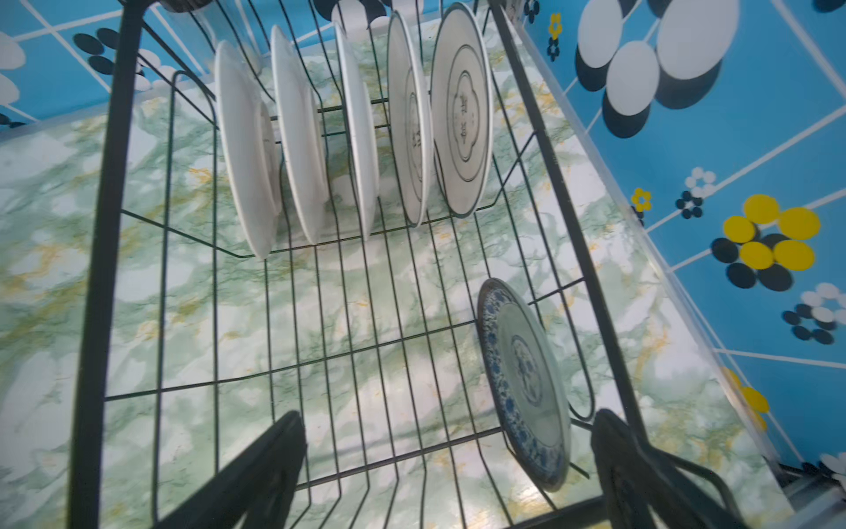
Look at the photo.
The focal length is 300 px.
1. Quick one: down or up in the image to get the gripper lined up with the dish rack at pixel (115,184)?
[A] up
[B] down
[A]
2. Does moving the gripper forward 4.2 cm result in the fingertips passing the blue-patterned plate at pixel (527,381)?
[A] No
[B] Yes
[A]
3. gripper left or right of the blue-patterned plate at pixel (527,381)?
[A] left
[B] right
[A]
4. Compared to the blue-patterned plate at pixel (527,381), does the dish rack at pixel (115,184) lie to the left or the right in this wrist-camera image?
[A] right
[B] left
[B]
